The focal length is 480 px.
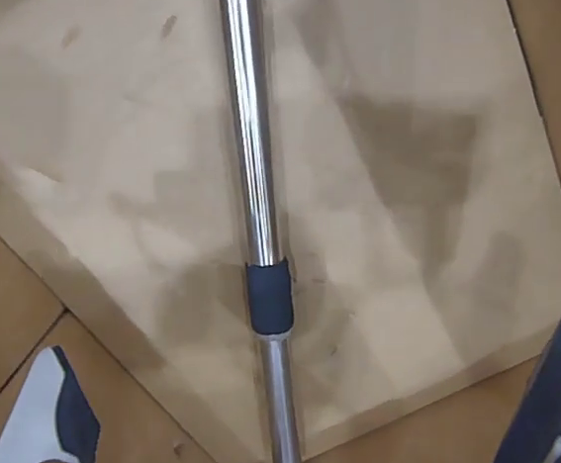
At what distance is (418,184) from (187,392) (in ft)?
0.50

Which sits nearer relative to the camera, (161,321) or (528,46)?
(528,46)

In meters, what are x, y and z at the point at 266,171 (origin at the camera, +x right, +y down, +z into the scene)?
(-0.006, -0.020, 0.192)

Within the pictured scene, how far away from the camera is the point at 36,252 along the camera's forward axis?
21.4 cm

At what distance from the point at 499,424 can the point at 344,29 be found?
0.626 ft

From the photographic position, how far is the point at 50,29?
18.1 cm

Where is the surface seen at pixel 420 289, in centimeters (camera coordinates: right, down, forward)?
(6.4, 3.0, 21.9)

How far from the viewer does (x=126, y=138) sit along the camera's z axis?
0.640 ft

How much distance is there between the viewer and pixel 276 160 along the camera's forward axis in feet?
0.65

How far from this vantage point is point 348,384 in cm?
24.0

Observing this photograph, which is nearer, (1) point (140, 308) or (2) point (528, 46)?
(2) point (528, 46)

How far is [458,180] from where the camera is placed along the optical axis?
0.20 meters

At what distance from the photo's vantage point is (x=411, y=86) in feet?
0.61

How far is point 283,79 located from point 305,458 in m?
0.20

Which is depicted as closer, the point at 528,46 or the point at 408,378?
the point at 528,46

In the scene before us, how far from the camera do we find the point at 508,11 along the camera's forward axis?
0.17 meters

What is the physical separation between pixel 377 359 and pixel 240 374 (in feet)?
0.23

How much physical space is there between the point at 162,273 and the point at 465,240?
136 millimetres

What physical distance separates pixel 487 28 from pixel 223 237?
13.2cm

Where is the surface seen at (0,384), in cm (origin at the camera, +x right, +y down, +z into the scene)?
(-10.1, 5.6, 17.3)

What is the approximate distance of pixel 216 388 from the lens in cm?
24.0
